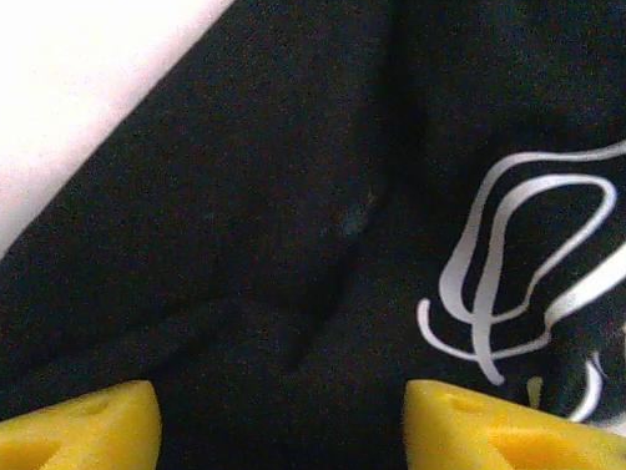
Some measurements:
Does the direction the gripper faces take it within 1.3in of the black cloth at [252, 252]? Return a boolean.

true

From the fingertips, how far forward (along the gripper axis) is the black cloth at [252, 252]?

Roughly 25mm ahead of the tips.

